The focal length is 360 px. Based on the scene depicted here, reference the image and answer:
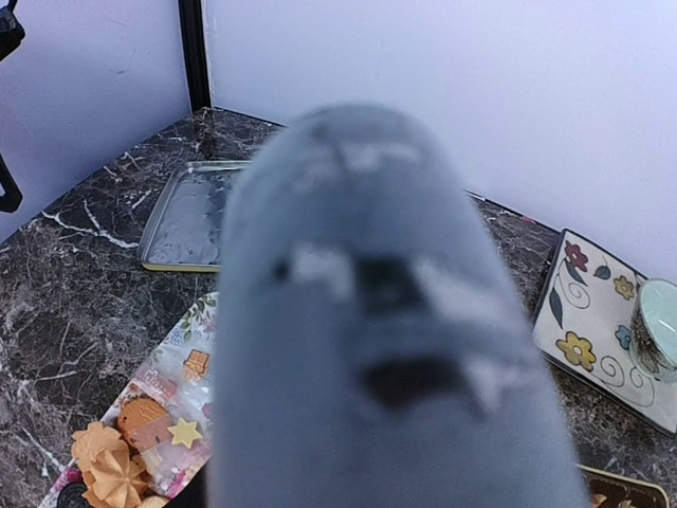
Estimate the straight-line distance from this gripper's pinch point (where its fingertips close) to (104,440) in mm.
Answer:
205

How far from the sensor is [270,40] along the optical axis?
1.632ft

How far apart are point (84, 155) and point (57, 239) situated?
0.596 feet

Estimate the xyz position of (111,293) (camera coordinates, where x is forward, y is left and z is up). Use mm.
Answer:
(316, 216, -39)

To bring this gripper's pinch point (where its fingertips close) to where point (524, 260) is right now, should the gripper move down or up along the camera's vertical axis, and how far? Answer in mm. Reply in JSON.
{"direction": "up", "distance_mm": 45}

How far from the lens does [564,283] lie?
0.341m

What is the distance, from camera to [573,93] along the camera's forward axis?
0.331m

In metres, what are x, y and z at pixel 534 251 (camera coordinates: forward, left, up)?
(0.393, -0.250, 0.004)

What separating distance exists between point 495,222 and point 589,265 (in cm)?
13.6

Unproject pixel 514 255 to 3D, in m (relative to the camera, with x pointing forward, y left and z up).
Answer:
(0.385, -0.216, -0.001)

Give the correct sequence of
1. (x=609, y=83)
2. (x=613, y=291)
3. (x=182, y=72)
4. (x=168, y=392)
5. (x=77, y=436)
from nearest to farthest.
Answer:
(x=77, y=436), (x=168, y=392), (x=609, y=83), (x=613, y=291), (x=182, y=72)

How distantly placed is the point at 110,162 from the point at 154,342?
34.4 centimetres

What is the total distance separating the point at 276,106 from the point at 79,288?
1.383 feet

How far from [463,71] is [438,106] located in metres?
0.061

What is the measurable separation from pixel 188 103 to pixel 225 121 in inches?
5.28

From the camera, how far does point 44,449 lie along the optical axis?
0.202 m

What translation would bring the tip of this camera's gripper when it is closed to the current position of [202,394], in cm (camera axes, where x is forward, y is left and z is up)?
(16.0, 9.7, -5.5)

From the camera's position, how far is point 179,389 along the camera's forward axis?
0.824 ft

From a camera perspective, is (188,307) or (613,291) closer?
(188,307)

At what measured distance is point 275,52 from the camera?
50.7 cm

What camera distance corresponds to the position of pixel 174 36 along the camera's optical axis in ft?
1.706

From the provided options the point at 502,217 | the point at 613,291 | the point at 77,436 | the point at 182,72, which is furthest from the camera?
the point at 182,72

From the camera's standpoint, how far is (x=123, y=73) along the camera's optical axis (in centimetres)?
46.9

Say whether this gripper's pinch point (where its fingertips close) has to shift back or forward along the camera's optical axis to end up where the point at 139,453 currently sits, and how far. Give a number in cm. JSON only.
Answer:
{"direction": "back", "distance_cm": 2.2}

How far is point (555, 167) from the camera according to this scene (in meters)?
0.400

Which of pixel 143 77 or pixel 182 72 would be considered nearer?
pixel 143 77

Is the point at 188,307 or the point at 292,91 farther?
the point at 292,91
